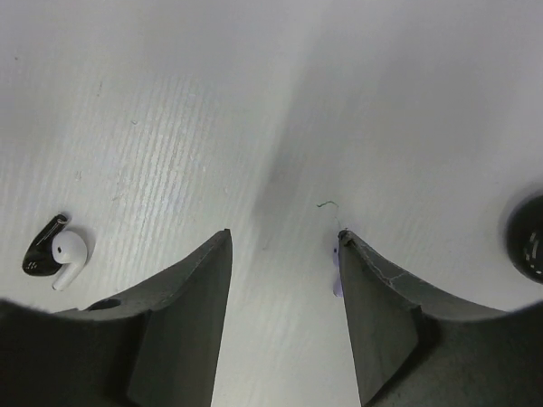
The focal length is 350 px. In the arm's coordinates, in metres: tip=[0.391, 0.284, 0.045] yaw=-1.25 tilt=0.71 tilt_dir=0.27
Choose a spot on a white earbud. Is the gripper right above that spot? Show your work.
White earbud: at (69, 248)
Where the gripper would land: (282, 219)
Error right in the picture ≈ -0.105 m
Error up in the picture ≈ -0.011 m
Picture right, in the arm's axes = (cos(yaw), sin(yaw)) = (cos(-1.25), sin(-1.25)) = (0.315, -0.949)
Picture up, in the arm's axes = (-sin(yaw), cos(yaw)) = (0.949, 0.315)
Move = error right * picture right + error up * picture up = -0.105 * (0.315, -0.949) + (-0.011) * (0.949, 0.315) = (-0.044, 0.096) m
Target = tip + move = (0.391, 0.284) + (-0.044, 0.096) = (0.347, 0.380) m
Length of the move = sqrt((-0.044)^2 + 0.096^2) = 0.106 m
Lined up (within 0.02 m)? 0.106 >= 0.02, so no
